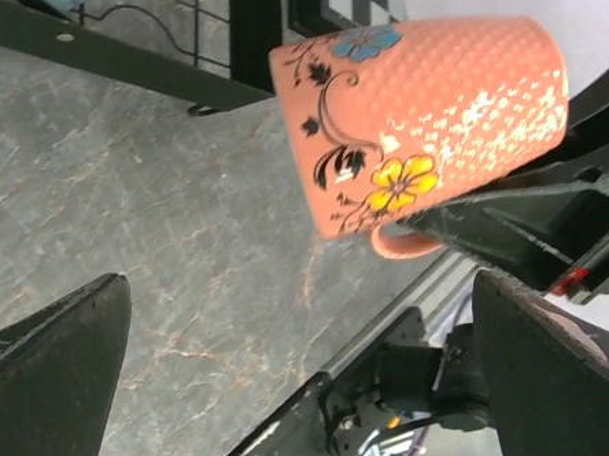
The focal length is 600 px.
Suppose you trimmed away the left half of the picture. Would most of the mug remain?
Answer:
yes
If you covered the left half of this photo with your hand, would most of the mug still be visible?
Answer:
yes
